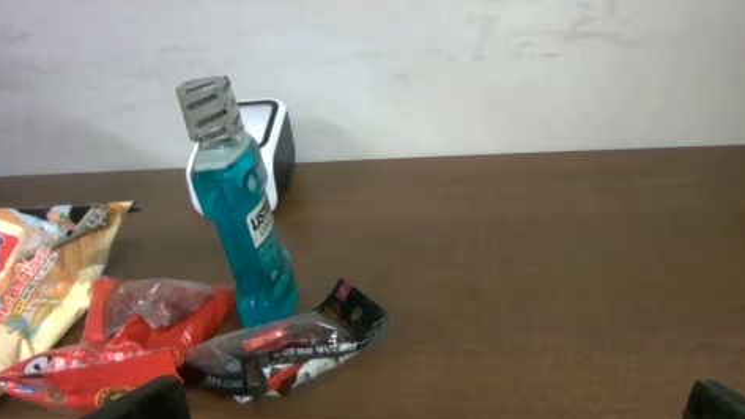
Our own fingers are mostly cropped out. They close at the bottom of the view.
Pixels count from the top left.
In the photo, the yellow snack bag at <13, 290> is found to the left of the gripper.
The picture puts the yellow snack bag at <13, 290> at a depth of 36.8 centimetres.
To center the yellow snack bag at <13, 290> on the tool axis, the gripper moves 30.7 centimetres to the left and 13.0 centimetres down.
